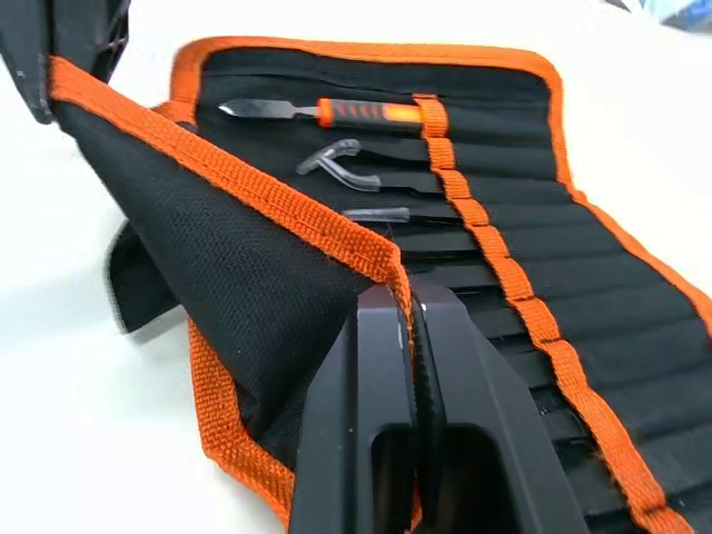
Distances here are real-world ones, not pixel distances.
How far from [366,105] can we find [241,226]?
9.4 cm

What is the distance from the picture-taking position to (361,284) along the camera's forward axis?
10.6cm

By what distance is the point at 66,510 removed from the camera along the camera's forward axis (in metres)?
0.098

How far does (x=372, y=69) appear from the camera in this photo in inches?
6.97

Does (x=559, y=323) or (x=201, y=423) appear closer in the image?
(x=201, y=423)

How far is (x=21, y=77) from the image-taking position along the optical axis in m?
0.104

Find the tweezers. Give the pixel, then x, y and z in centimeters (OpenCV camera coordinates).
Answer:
(385, 213), at (1.1, -1.9, 16.1)

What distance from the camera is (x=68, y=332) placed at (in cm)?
12.9

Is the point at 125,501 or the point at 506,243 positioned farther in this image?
the point at 506,243

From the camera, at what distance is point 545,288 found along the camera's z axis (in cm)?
15.0

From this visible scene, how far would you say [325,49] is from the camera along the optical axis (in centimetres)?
17.5

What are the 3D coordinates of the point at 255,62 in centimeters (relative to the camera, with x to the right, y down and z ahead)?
(-3.9, -7.8, 16.9)

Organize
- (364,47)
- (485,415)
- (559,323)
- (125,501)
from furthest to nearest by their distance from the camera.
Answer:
(364,47), (559,323), (125,501), (485,415)

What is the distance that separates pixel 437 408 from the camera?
2.36 inches

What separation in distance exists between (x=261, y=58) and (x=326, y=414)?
15.2 cm

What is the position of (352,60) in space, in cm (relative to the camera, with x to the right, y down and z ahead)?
(-0.1, -8.2, 17.4)

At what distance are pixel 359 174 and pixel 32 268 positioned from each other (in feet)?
0.388

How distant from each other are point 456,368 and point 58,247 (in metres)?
0.149
